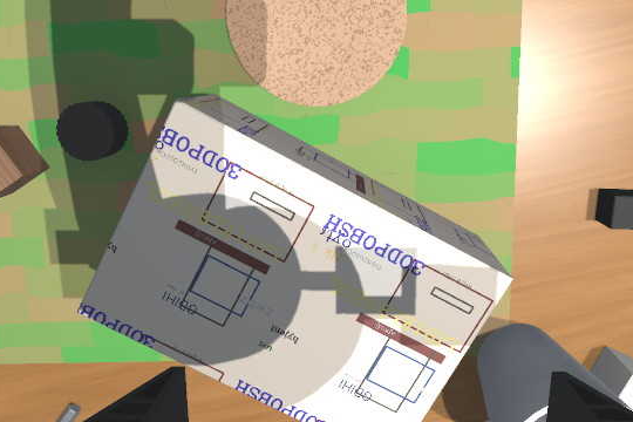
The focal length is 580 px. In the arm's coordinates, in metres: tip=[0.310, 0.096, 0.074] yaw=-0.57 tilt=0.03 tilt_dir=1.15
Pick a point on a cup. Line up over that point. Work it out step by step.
Cup: at (525, 373)
Going straight down, the gripper lands at: (360, 263)
Offset right in the image ≈ 0.085 m
Offset up in the image ≈ -0.060 m
Image right, in the arm's axes = (cos(yaw), sin(yaw)) = (cos(-0.57), sin(-0.57)) = (0.842, -0.540)
Image up, in the arm's axes = (-sin(yaw), cos(yaw)) = (0.540, 0.842)
Move = offset right * image right + offset up * image up = 0.085 * (0.842, -0.540) + (-0.060) * (0.540, 0.842) = (0.039, -0.096) m
New position = tip + move = (0.310, 0.096) + (0.039, -0.096) = (0.349, 0.000) m
Distance to move = sqrt(0.039^2 + (-0.096)^2) = 0.104 m
Lined up to begin with (within 0.02 m)? 0.104 >= 0.02, so no
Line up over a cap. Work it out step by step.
Cap: at (92, 130)
Going straight down, the gripper lands at: (360, 263)
Offset right in the image ≈ -0.145 m
Offset up in the image ≈ 0.056 m
Image right, in the arm's axes = (cos(yaw), sin(yaw)) = (cos(-0.57), sin(-0.57)) = (0.842, -0.540)
Image up, in the arm's axes = (-sin(yaw), cos(yaw)) = (0.540, 0.842)
Move = offset right * image right + offset up * image up = -0.145 * (0.842, -0.540) + 0.056 * (0.540, 0.842) = (-0.092, 0.125) m
New position = tip + move = (0.310, 0.096) + (-0.092, 0.125) = (0.218, 0.221) m
Distance to move = sqrt((-0.092)^2 + 0.125^2) = 0.155 m
Lined up to begin with (within 0.02 m)? 0.155 >= 0.02, so no
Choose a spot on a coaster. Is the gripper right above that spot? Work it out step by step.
Coaster: at (317, 45)
Going straight down, the gripper lands at: (360, 263)
Offset right in the image ≈ -0.024 m
Offset up in the image ≈ 0.102 m
Image right, in the arm's axes = (cos(yaw), sin(yaw)) = (cos(-0.57), sin(-0.57)) = (0.842, -0.540)
Image up, in the arm's axes = (-sin(yaw), cos(yaw)) = (0.540, 0.842)
Move = offset right * image right + offset up * image up = -0.024 * (0.842, -0.540) + 0.102 * (0.540, 0.842) = (0.035, 0.099) m
New position = tip + move = (0.310, 0.096) + (0.035, 0.099) = (0.345, 0.195) m
Distance to move = sqrt(0.035^2 + 0.099^2) = 0.105 m
Lined up (within 0.02 m)? 0.105 >= 0.02, so no
